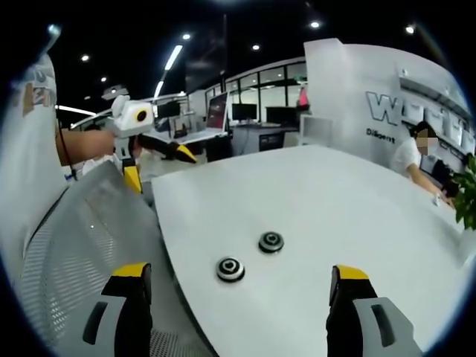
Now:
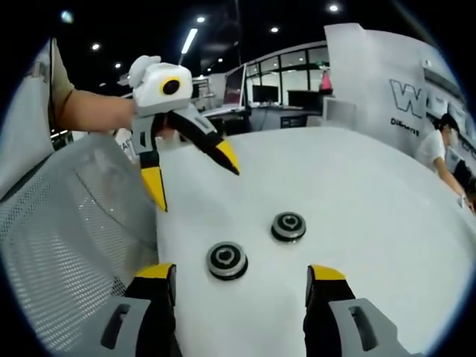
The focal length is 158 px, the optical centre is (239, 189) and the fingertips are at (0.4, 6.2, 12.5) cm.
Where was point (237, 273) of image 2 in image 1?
[239, 277]
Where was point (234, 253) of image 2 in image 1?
[235, 263]
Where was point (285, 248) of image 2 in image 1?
[271, 257]
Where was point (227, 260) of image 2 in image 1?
[231, 268]
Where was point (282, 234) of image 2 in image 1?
[267, 248]
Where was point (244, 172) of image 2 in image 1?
[227, 196]
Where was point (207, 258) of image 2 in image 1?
[216, 267]
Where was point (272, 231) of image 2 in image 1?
[259, 246]
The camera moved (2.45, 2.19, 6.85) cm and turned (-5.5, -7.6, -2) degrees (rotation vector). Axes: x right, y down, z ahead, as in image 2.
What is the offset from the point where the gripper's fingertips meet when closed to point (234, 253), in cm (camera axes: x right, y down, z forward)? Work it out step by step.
Match in image 1: (235, 263)
Lens distortion: too large to triangulate
Estimated depth ≈ 15.5 cm
Right of the camera ≈ -0.5 cm
Down from the camera ≈ 6.7 cm
From the fingertips = (right, down, depth) - fingertips = (-0.5, 6.7, 15.5) - (0.4, 6.2, 12.5) = (-0.9, 0.5, 3.0) cm
Would closing now pinch that exact spot? no
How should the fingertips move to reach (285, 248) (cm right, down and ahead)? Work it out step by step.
Match in image 1: (271, 257)
Lens distortion: small
Corrected for the turn = (271, 257) rotated by (5.5, 7.6, 2) degrees = (290, 243)
Parallax in x = 290 - 285 = 5 px, too small to triangulate
Estimated depth ≈ 17.6 cm
Right of the camera ≈ 5.6 cm
Down from the camera ≈ 7.1 cm
From the fingertips = (right, down, depth) - fingertips = (5.6, 7.1, 17.6) - (0.4, 6.2, 12.5) = (5.2, 0.9, 5.1) cm
Would closing now pinch that exact spot? no
